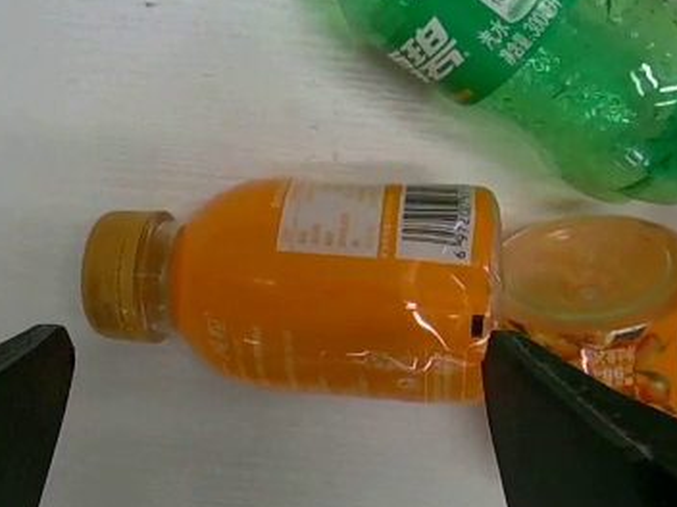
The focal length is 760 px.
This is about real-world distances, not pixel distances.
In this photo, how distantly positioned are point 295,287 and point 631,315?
89mm

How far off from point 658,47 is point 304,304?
0.380ft

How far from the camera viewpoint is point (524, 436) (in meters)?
0.12

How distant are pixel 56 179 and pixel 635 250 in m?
0.18

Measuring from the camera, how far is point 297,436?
0.895ft

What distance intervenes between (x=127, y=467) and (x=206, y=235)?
11.0 cm

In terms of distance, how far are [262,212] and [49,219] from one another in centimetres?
8.3

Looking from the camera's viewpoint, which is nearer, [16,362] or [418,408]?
[16,362]

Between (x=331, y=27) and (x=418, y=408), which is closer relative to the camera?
(x=331, y=27)

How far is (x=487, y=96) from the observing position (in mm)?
208

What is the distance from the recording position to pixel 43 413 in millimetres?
135

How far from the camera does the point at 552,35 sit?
19.3 cm

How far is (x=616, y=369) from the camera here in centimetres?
20.4

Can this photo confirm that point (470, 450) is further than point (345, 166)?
Yes

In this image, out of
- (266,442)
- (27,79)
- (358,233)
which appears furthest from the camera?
(266,442)

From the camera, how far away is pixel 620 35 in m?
0.20

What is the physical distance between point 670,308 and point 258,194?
114 mm

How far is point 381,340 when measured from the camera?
7.64 inches

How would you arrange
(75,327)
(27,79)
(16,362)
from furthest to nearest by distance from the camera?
(75,327)
(27,79)
(16,362)

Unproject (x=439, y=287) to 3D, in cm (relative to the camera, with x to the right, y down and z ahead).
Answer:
(2.5, 0.9, 19.2)

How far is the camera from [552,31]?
193 mm

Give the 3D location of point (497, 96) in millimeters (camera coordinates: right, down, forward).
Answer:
(43, -42, 207)

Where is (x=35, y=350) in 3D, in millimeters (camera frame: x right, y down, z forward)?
(-54, 17, 131)
